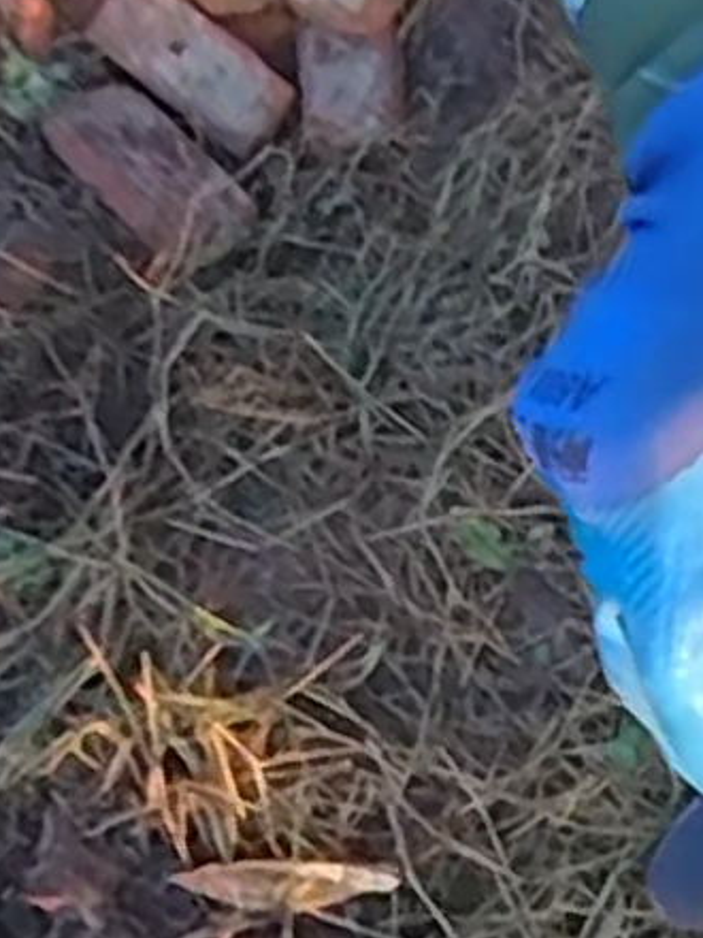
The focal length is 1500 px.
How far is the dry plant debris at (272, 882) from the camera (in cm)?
127.3
